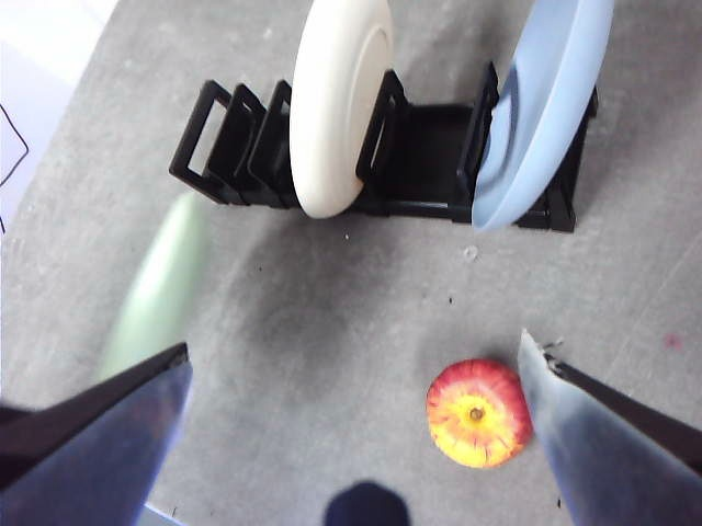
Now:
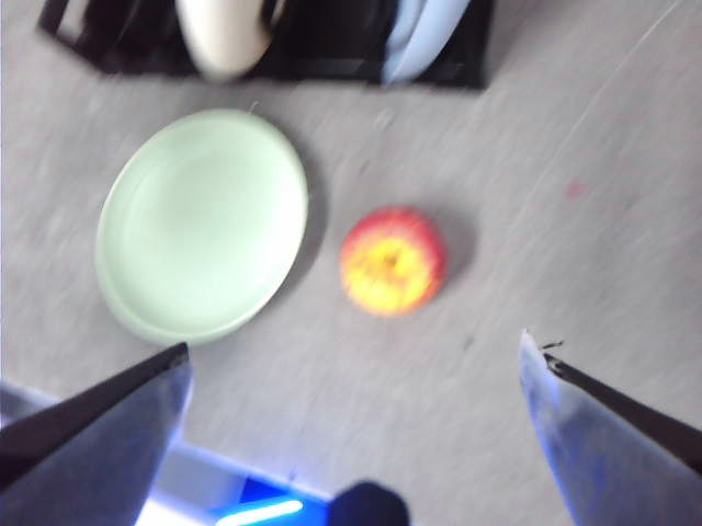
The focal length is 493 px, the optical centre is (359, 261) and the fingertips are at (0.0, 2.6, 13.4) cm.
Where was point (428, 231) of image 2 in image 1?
[514, 392]
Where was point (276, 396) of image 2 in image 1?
out of view
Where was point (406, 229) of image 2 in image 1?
[492, 386]
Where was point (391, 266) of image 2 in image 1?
[476, 423]
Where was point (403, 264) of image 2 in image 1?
[490, 419]
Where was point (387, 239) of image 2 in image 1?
[473, 394]
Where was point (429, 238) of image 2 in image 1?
[515, 399]
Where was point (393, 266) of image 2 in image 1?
[480, 419]
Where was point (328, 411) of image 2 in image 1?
out of view
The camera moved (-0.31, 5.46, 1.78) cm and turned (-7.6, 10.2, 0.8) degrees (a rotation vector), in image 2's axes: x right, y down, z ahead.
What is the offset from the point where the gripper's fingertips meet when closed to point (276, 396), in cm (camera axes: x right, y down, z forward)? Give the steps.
Same point in image 1: out of view, so can't triangulate
Estimated depth ≈ 38.0 cm
Right of the camera = (x - centre x) * depth / focal length = (276 - 359) * 38.0 / 493 = -6.4 cm
Down from the camera = (y - centre y) * depth / focal length = (396 - 261) * 38.0 / 493 = 10.4 cm
Offset = (right, down, depth) - fingertips = (-6.4, 10.4, 38.0) - (0.0, 2.6, 13.4) = (-6.4, 7.8, 24.6) cm
Between the fingers? no
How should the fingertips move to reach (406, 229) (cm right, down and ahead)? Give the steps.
Same point in image 1: (492, 386)
Lens distortion: small
Without the rotation = (492, 386) rotated by (7.6, -10.2, -0.8) degrees = (400, 314)
Parallax in y = 314 - 229 = 85 px
Pixels from centre = 314 - 261 = 53 px
Depth = (focal length * move down - pixels from centre * move ahead) / parallax = (493 * 5.46 - 53 * 1.78) / 85 = (2691.78 - 94.34) / 85 = 2597.44 / 85 = 30.6 cm
Right of the camera = (x - centre x) * depth / focal length = (406 - 359) * 30.6 / 493 = 2.9 cm
Down from the camera = (y - centre y) * depth / focal length = (229 - 261) * 30.6 / 493 = -2.0 cm
Offset = (right, down, depth) - fingertips = (2.9, -2.0, 30.6) - (0.0, 2.6, 13.4) = (2.9, -4.6, 17.2) cm
Between the fingers? no
